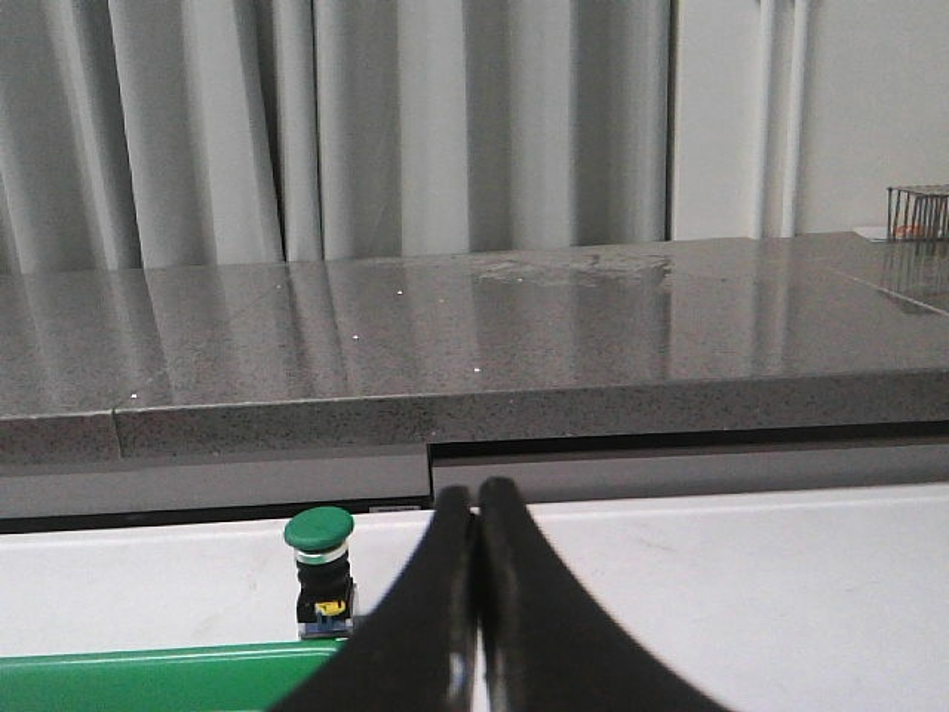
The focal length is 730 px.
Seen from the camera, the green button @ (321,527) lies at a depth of 403 millimeters.
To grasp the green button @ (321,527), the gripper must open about 36 millimeters.
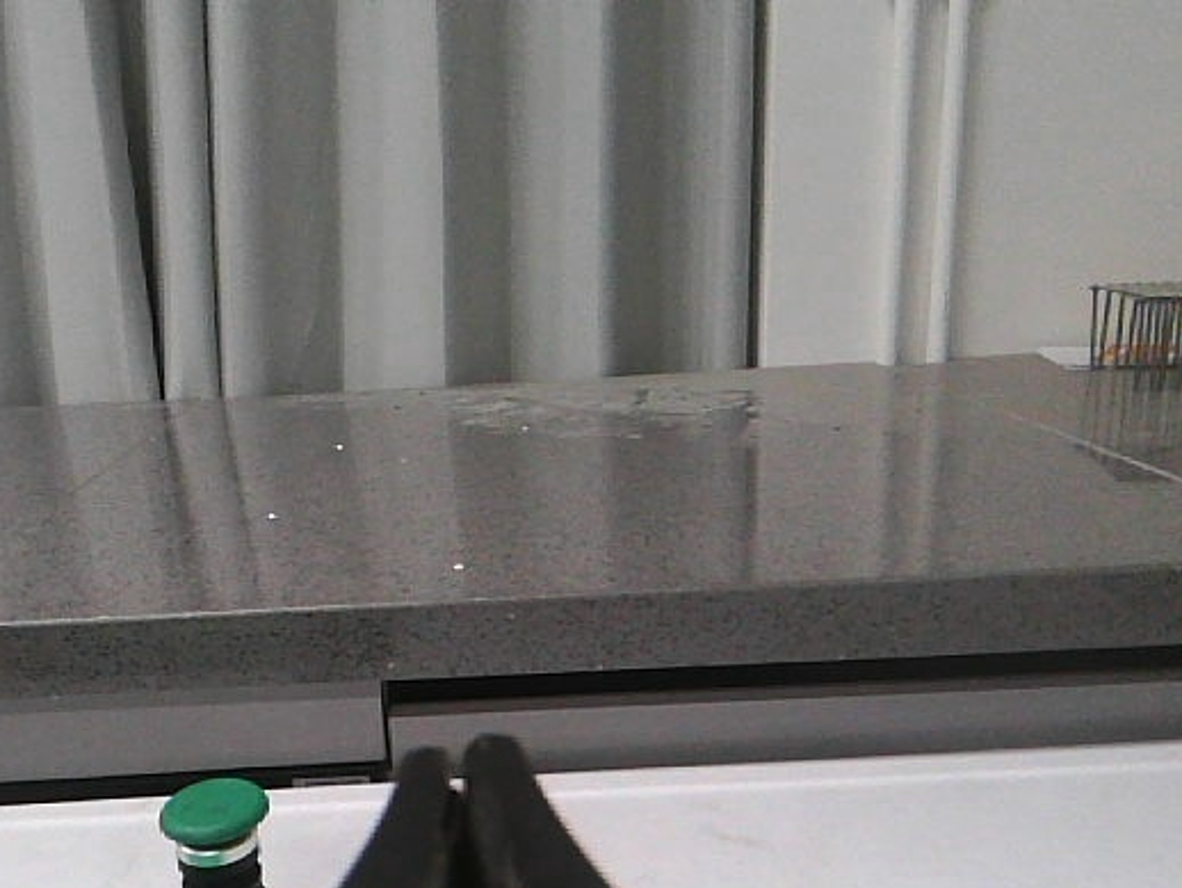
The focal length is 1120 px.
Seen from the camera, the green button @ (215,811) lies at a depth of 402 millimeters.
